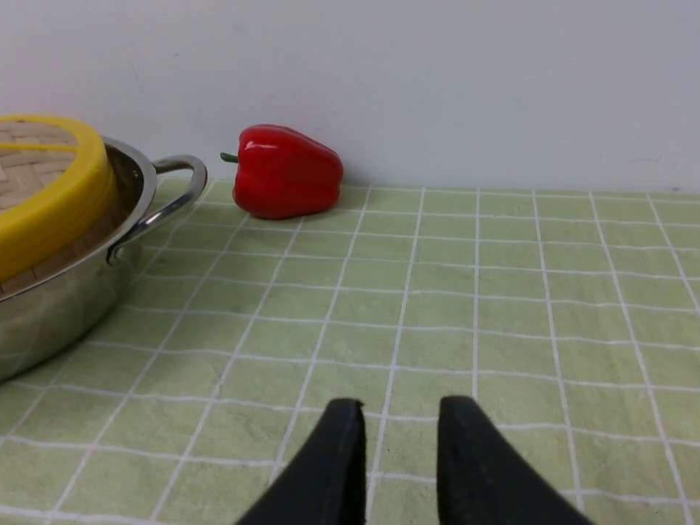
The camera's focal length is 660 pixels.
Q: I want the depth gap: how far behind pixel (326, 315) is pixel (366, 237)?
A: 84 millimetres
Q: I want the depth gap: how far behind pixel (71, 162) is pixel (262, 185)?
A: 118 millimetres
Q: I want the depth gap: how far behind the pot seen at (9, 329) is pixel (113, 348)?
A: 57 millimetres
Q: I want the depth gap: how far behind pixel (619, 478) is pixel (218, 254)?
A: 192 millimetres
